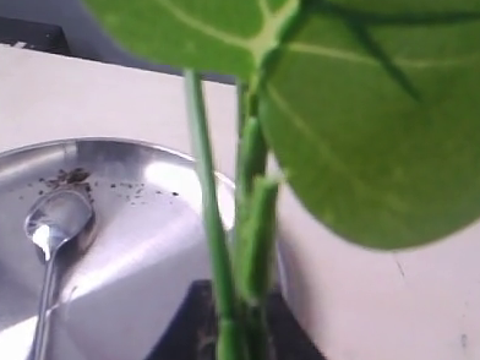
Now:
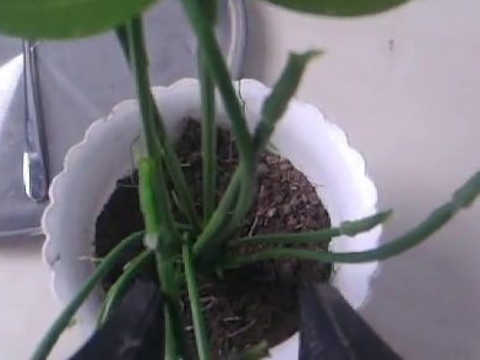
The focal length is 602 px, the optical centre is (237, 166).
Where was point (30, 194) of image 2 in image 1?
out of view
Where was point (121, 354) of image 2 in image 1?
on the gripper
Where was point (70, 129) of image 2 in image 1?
out of view
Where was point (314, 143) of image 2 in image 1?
out of view
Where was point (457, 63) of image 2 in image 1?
out of view
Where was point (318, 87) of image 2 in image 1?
out of view
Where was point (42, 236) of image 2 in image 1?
out of view
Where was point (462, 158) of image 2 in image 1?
out of view
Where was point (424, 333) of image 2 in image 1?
out of view
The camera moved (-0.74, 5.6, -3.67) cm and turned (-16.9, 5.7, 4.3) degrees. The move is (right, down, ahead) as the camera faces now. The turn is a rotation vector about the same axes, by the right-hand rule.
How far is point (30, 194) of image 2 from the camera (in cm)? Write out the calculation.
In image 1: out of view, so can't triangulate
Depth by eye ≈ 29.8 cm
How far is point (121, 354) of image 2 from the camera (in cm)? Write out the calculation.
In image 1: it moves with the camera, so can't triangulate
Depth by eye ≈ 8.8 cm
